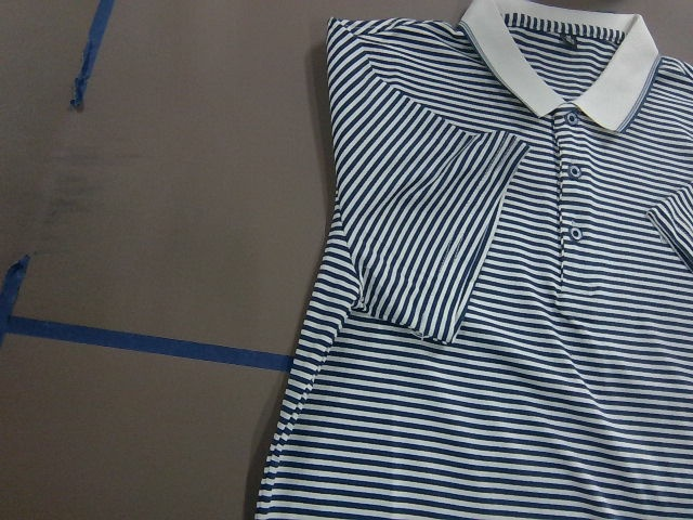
Q: Estimate depth: the point at (252,153). [cm] A rough figure will do.
A: 35 centimetres
Q: How far is the point at (223,245) from where the picture was taken? [cm] A rough figure will do.
A: 33 centimetres
Q: How far away does the point at (416,346) sit from the point where this was shot? [cm] A rough figure will do.
A: 33 centimetres
Q: What's the distance from my viewpoint to the point at (47,464)? [cm] A rough figure will do.
A: 28 centimetres
Q: What depth does the camera see the point at (416,476) at? [cm] A rough figure will do.
A: 30 centimetres
